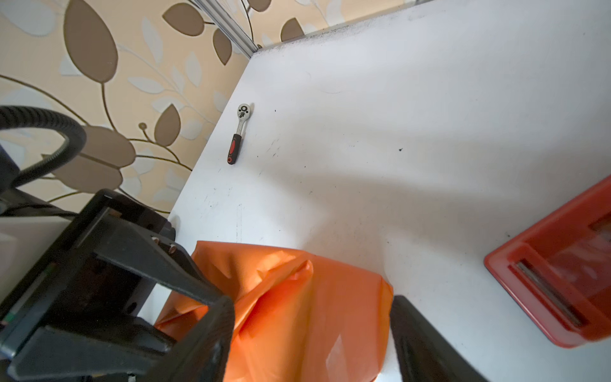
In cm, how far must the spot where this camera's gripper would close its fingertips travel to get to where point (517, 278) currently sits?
12.8

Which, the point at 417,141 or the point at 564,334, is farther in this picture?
the point at 417,141

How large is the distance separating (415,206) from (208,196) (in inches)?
17.34

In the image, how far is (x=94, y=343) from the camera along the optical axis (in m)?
0.105

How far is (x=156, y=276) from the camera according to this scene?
0.395 ft

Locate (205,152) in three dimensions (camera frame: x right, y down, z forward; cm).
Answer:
(-29.8, -8.9, 59.4)

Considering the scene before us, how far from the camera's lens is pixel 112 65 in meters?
0.499

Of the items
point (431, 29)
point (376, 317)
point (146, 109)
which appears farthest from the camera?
point (146, 109)

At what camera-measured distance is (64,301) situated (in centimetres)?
12.2

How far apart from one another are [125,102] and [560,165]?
774mm

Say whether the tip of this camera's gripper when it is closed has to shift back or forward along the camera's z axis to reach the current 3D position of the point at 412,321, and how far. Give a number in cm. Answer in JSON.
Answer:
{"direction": "back", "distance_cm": 2.4}

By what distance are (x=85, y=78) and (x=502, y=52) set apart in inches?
29.74

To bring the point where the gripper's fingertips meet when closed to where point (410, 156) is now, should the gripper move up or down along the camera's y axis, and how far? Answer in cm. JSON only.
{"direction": "up", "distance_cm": 8.2}

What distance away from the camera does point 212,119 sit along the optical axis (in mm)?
679

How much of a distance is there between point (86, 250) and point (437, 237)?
266 mm

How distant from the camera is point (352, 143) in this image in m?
0.303

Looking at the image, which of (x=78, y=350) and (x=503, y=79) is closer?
(x=78, y=350)

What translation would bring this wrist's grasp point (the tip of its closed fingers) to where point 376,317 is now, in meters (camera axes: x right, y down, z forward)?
(0.056, 0.054, 0.088)

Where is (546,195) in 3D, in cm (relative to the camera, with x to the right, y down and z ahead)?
(18.5, 0.7, 16.9)

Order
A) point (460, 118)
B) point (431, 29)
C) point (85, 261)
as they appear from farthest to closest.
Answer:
1. point (431, 29)
2. point (460, 118)
3. point (85, 261)

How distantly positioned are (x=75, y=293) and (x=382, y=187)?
263 millimetres

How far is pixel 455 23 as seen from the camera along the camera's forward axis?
0.908 feet

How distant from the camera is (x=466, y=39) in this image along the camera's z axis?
0.852ft

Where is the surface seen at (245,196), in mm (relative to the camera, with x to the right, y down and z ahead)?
(-128, 19, 408)

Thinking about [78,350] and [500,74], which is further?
[500,74]

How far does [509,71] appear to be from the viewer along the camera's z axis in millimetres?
219

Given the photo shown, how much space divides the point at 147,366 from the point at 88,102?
2.074ft
